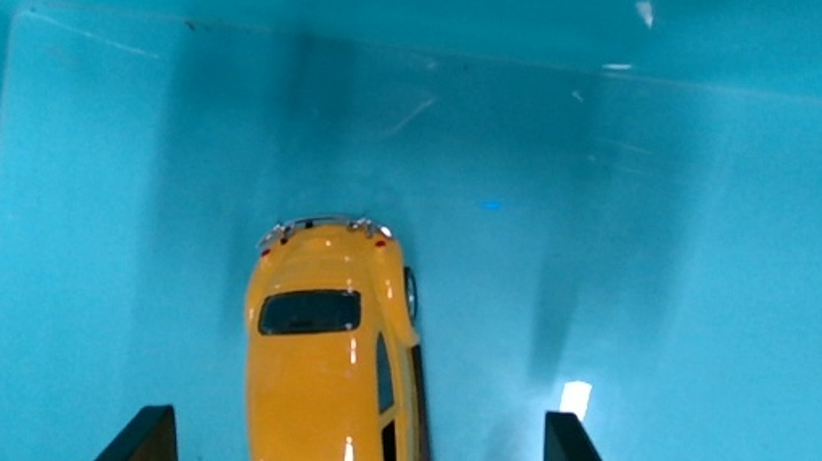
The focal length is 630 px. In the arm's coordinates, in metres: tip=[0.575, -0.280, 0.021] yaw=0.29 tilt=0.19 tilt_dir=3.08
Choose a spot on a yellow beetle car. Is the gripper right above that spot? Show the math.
Yellow beetle car: pixel (335, 414)
Going straight down, the gripper lands at: (365, 424)
Gap right in the image ~ -0.004 m
Gap up in the image ~ 0.008 m
Image right, in the arm's axes = (cos(yaw), sin(yaw)) = (cos(0.29), sin(0.29)) = (0.958, 0.286)
Image up, in the arm's axes = (-sin(yaw), cos(yaw)) = (-0.286, 0.958)
Move = gap right * image right + gap up * image up = -0.004 * (0.958, 0.286) + 0.008 * (-0.286, 0.958) = (-0.006, 0.007) m
Target = tip + move = (0.575, -0.280) + (-0.006, 0.007) = (0.569, -0.273) m
Length of the move = sqrt((-0.006)**2 + 0.007**2) = 0.009 m
Lined up (within 0.02 m)? 0.009 < 0.02, so yes
